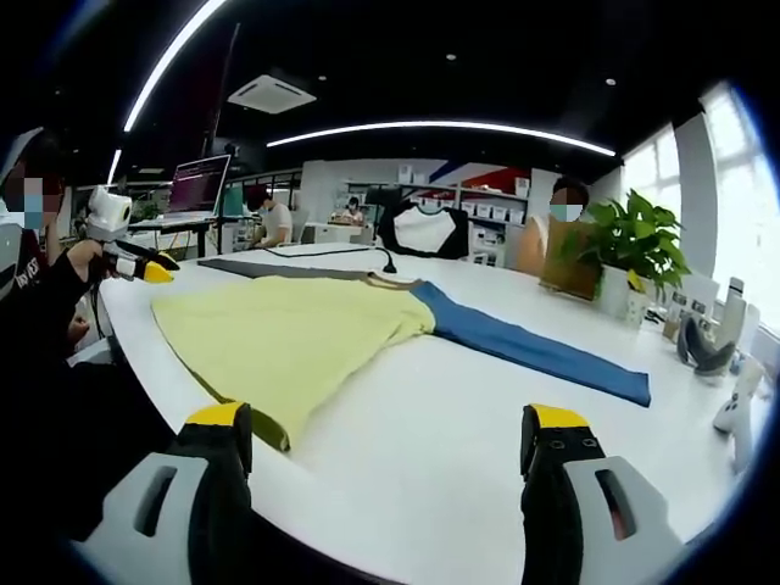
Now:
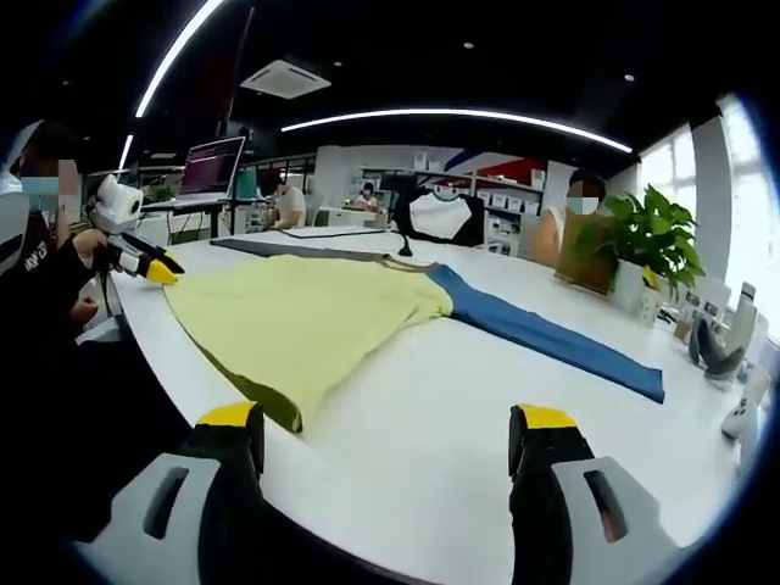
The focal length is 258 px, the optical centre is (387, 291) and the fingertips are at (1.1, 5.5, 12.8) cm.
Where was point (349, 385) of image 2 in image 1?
[334, 404]
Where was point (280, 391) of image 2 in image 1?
[267, 414]
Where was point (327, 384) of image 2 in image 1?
[313, 404]
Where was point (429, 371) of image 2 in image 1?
[411, 389]
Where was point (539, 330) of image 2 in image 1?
[522, 343]
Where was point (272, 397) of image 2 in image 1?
[259, 419]
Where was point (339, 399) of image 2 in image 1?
[325, 418]
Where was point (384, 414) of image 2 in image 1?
[368, 432]
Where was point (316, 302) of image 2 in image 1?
[301, 324]
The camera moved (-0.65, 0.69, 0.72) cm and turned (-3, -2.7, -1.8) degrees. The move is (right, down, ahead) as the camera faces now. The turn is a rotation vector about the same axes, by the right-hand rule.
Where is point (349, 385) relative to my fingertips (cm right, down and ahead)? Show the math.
In image 1: (334, 404)
Lens distortion: small
With the camera's turn undone = (334, 404) rotated by (3, 2.7, 1.8) degrees = (344, 386)
Shift in x = 344 − 349 = -5 px, too small to triangulate
Depth by eye ≈ 16.9 cm
Right of the camera ≈ -2.6 cm
Down from the camera ≈ 6.5 cm
From the fingertips = (right, down, depth) − fingertips = (-2.6, 6.5, 16.9) − (1.1, 5.5, 12.8) = (-3.7, 1.0, 4.1) cm
Would the fingertips close on that exact spot? no
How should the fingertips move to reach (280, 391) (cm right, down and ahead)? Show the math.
In image 1: (267, 414)
Lens distortion: too large to triangulate
Depth by eye ≈ 14.4 cm
Right of the camera ≈ -6.7 cm
Down from the camera ≈ 6.3 cm
From the fingertips = (right, down, depth) − fingertips = (-6.7, 6.3, 14.4) − (1.1, 5.5, 12.8) = (-7.8, 0.8, 1.6) cm
Would the fingertips close on that exact spot? no
